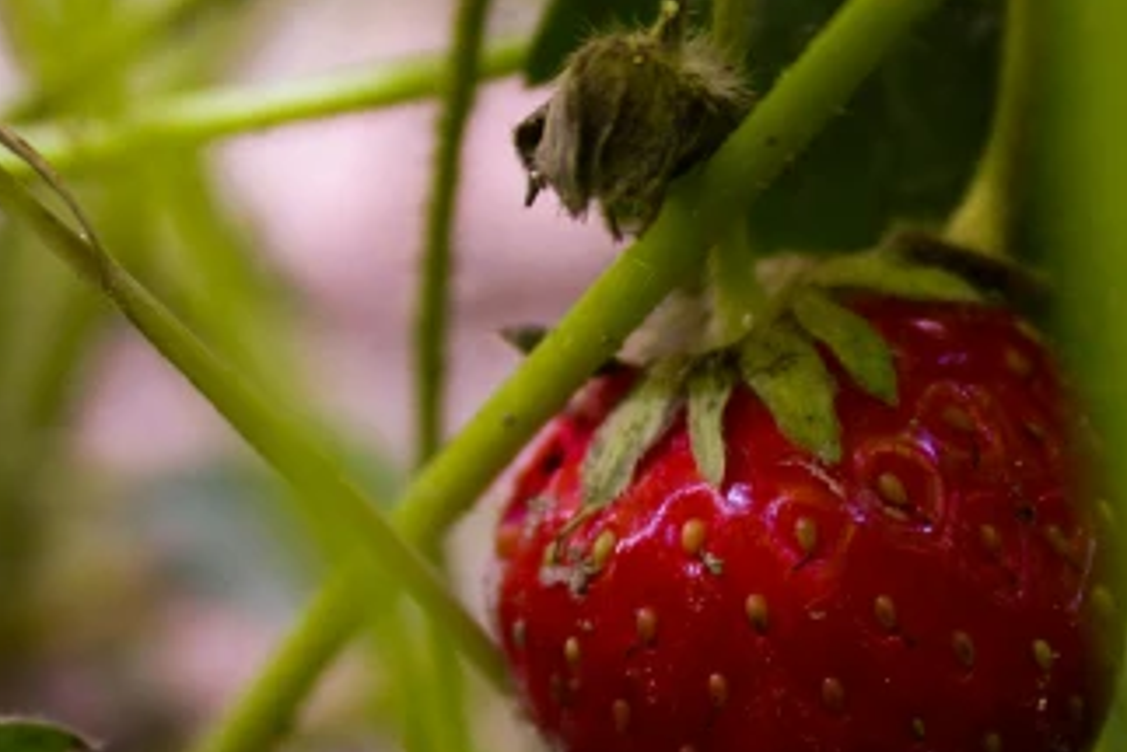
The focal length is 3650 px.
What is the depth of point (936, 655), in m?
0.163
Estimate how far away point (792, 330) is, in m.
0.169
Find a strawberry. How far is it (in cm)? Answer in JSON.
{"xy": [824, 617], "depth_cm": 16.3}
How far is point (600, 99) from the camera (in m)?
0.157
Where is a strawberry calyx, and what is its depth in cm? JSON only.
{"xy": [785, 358], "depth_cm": 16.8}
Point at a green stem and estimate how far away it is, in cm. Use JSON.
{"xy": [771, 134], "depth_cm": 15.6}
